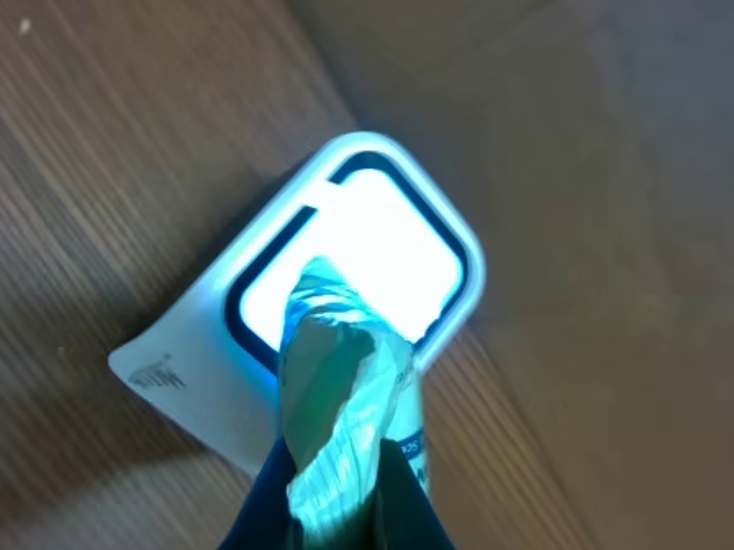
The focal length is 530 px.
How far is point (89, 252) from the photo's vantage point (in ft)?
0.685

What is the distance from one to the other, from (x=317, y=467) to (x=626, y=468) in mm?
316

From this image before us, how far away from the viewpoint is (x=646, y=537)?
34.9 centimetres

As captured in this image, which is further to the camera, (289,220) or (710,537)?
(710,537)

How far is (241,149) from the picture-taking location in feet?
0.847

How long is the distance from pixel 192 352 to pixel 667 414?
0.256 m

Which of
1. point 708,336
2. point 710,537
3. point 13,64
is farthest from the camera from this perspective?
point 710,537

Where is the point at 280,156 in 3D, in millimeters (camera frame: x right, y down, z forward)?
(-44, -61, 272)

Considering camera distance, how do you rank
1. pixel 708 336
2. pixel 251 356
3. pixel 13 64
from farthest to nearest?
pixel 708 336 → pixel 13 64 → pixel 251 356

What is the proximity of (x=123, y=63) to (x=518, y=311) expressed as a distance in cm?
24.7

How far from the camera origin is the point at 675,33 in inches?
7.97

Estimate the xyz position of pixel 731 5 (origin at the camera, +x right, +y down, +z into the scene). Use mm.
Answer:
(129, -95, 188)

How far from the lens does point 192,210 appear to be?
238mm

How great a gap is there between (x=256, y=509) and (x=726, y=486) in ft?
1.048

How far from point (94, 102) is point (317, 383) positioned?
188 mm

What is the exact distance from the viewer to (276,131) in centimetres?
27.2

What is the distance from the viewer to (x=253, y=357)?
0.578ft

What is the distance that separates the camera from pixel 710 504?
0.998 ft

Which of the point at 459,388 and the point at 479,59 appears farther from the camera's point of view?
the point at 459,388

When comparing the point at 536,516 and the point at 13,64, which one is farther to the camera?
the point at 536,516

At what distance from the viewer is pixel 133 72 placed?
23.2 centimetres

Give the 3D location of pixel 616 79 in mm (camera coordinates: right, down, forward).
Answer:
(105, -82, 224)

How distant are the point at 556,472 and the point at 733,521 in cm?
9.9
